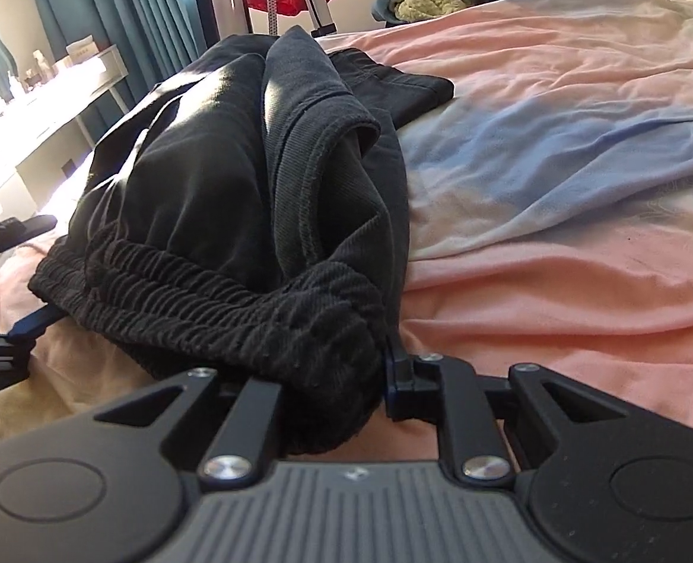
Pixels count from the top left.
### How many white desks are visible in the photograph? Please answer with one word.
One

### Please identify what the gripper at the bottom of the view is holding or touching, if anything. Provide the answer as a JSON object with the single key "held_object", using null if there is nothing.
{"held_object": "black garment with an elasticated waistband"}

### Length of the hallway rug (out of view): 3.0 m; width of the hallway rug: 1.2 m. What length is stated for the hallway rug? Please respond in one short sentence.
The stated length of the hallway rug is 3.0 m.

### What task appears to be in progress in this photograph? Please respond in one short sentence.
A garment appears to be being handled on a bed, possibly in order to fold it.

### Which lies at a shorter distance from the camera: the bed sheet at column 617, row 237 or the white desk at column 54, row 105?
I'd say the bed sheet.

